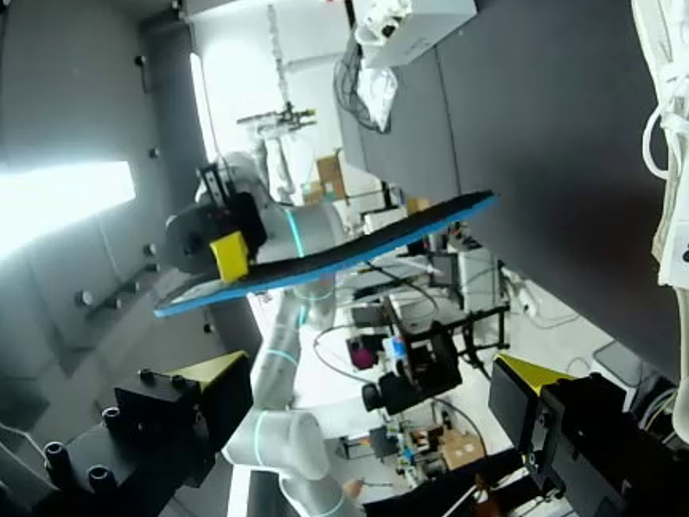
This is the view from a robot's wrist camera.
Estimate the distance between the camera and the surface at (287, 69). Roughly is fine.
12 ft
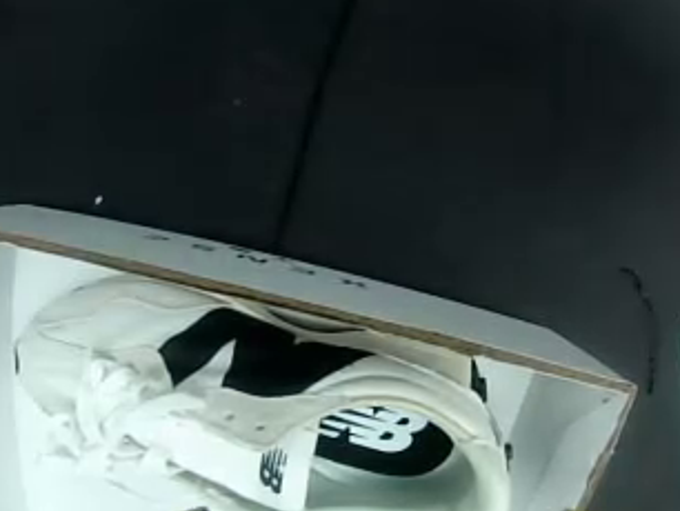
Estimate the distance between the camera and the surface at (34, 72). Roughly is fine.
1 ft
